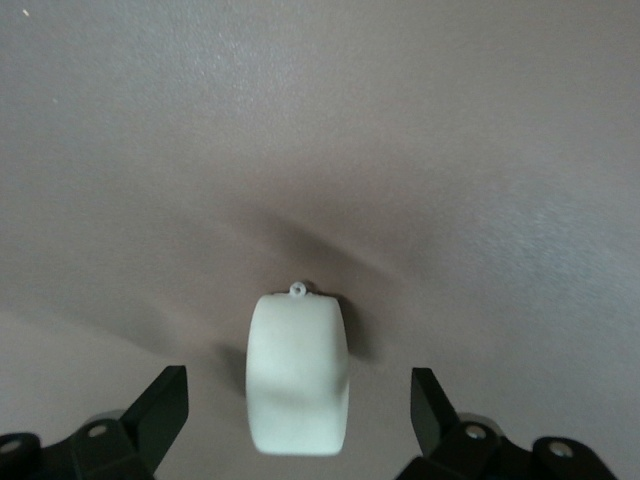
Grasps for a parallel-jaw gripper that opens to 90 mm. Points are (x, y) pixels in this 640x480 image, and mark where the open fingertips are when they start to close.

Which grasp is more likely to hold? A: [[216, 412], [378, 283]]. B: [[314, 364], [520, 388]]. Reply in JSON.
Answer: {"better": "A", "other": "finger_hits_object"}

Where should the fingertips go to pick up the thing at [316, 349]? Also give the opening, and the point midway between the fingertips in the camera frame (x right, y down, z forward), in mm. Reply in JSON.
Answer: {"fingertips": [[229, 356], [375, 358]], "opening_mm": 59, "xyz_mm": [-9, 46, 156]}

